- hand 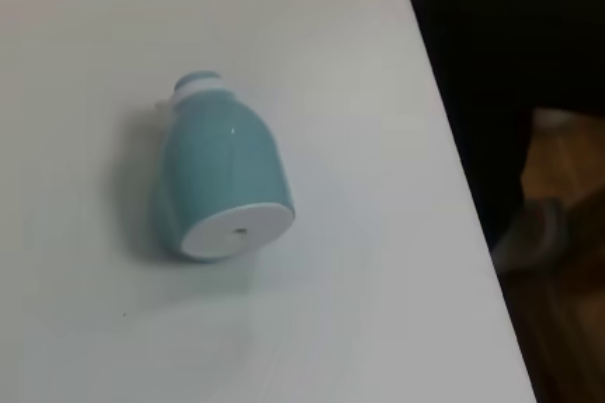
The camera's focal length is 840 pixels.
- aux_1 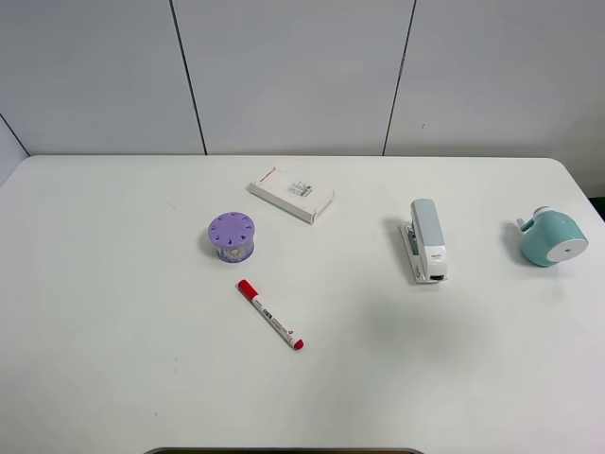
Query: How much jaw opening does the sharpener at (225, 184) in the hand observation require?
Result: Just about 67 mm.
